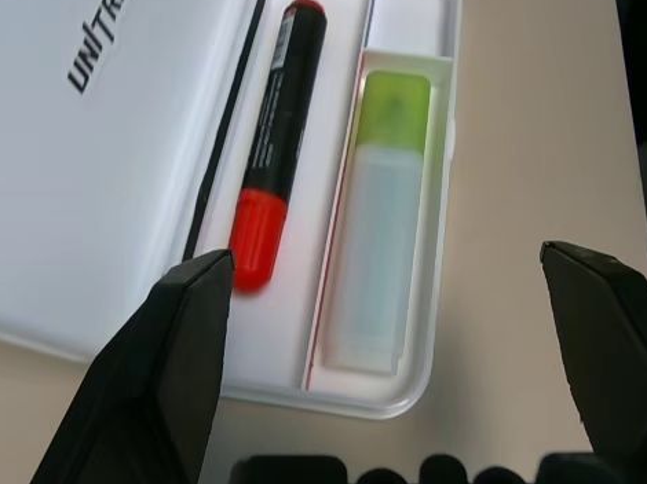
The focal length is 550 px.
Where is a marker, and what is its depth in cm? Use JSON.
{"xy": [259, 219], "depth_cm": 18.0}
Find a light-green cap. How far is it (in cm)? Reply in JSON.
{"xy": [394, 112], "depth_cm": 20.1}
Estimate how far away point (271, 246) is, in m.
0.181
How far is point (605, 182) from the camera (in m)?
0.210
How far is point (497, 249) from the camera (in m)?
0.196
